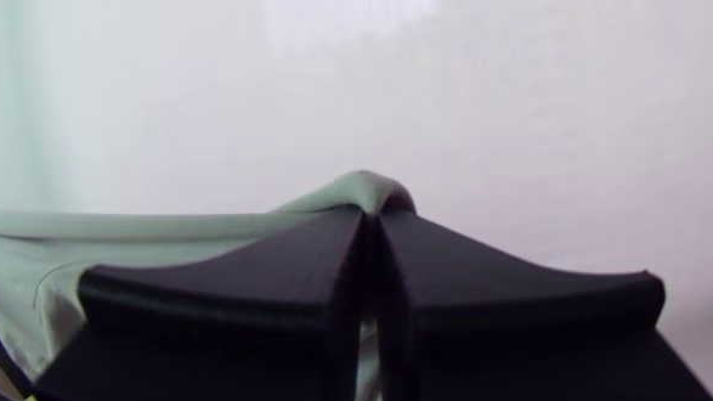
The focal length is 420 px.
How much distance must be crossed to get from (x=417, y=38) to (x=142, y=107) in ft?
1.259

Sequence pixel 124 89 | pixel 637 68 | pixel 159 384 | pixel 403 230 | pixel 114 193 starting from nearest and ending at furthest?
pixel 159 384 → pixel 403 230 → pixel 637 68 → pixel 124 89 → pixel 114 193

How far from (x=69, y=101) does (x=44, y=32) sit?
13.4 cm

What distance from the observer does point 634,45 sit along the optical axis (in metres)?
0.336

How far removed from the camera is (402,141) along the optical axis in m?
0.445

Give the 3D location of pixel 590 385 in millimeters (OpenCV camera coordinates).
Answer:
(24, 21, 36)

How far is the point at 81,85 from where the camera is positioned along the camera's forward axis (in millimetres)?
535

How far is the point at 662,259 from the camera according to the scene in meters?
0.425

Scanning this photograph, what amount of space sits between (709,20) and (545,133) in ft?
0.772

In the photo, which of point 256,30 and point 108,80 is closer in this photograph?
point 256,30

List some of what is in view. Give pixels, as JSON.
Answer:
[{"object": "shirt", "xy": [142, 232]}]

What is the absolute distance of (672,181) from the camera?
38.4cm

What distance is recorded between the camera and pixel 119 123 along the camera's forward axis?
0.540 m

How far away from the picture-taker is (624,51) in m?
0.342

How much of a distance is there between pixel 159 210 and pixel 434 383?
24.47 inches

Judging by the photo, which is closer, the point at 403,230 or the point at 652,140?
the point at 403,230

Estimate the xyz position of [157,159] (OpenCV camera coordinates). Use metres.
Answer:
(-0.282, -0.046, 0.545)

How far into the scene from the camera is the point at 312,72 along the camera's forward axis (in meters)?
0.437
